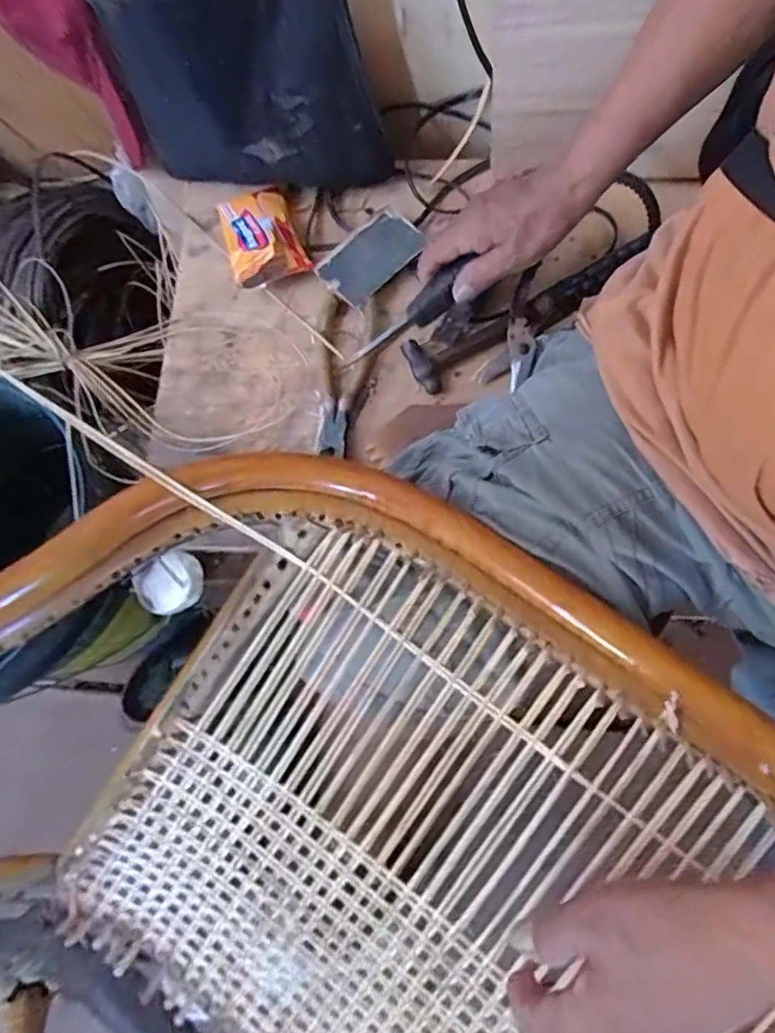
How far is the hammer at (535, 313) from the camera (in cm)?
51.8
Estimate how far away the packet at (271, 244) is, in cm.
54.1
